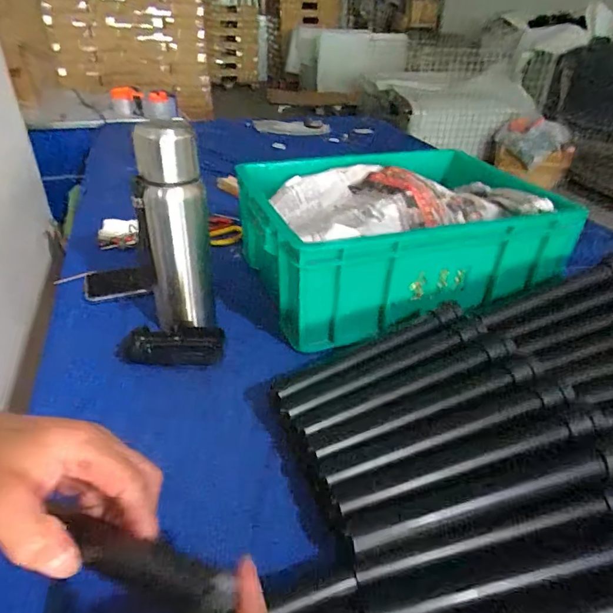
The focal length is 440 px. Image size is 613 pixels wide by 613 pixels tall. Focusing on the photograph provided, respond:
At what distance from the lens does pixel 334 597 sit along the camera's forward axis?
297 millimetres

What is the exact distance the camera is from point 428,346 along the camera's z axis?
0.47m

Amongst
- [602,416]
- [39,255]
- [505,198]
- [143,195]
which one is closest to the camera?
[602,416]

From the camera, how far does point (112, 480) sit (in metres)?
0.26

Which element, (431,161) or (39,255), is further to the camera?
(39,255)

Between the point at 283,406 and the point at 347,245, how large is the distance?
177mm

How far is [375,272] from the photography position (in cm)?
50.4

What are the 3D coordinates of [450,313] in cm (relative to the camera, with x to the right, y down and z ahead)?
(16.6, 0.8, 51.3)

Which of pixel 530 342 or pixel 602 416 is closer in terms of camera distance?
pixel 602 416

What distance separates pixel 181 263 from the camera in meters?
0.51

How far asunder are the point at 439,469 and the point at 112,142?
154.5 centimetres

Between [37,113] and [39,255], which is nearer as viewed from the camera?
[39,255]

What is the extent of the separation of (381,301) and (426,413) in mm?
168

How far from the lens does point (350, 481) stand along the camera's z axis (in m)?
0.35

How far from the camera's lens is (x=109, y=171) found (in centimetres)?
154.5

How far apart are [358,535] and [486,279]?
1.250 ft

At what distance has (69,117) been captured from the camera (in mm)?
1537

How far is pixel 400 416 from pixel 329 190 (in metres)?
0.40

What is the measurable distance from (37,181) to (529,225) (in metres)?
1.34

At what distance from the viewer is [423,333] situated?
1.605 feet

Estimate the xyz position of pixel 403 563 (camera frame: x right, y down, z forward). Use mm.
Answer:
(69, 181, 314)

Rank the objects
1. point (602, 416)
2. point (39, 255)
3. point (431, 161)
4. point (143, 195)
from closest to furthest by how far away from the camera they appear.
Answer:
point (602, 416) < point (143, 195) < point (431, 161) < point (39, 255)

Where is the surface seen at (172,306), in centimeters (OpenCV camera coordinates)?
(-16.2, 0.0, 53.5)
